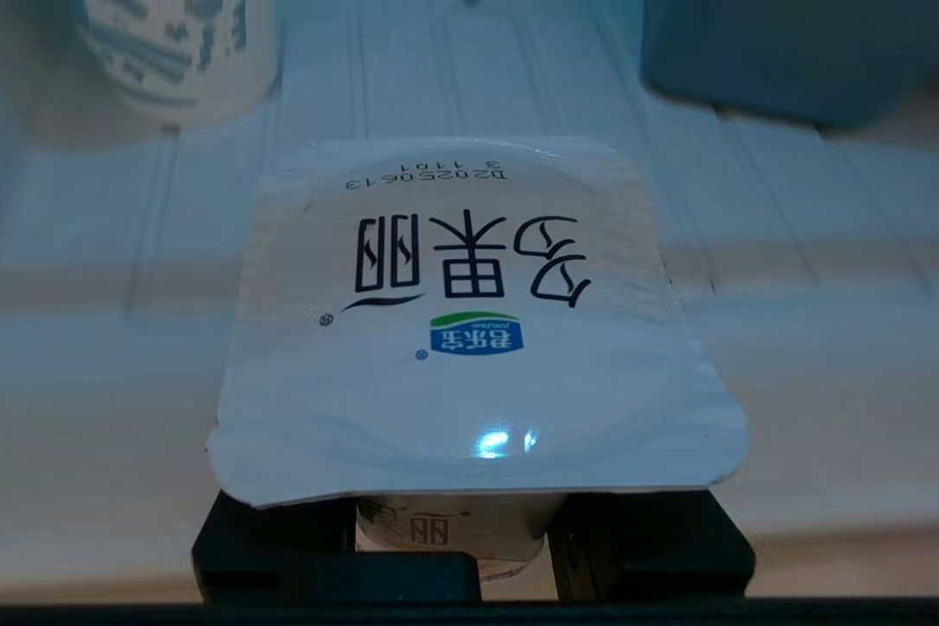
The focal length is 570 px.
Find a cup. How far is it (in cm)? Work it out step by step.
Position in the image: (184, 50)
Edge pixels: (99, 61), (276, 61)
Apparent span = 276 - 99 = 177 px
True span: about 6.7 cm
Distance from the camera = focal length * true span / apparent span = 570 * 6.7 / 177 = 21.6 cm
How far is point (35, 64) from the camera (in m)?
0.234
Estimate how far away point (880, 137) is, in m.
0.227
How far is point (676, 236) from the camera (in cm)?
20.6
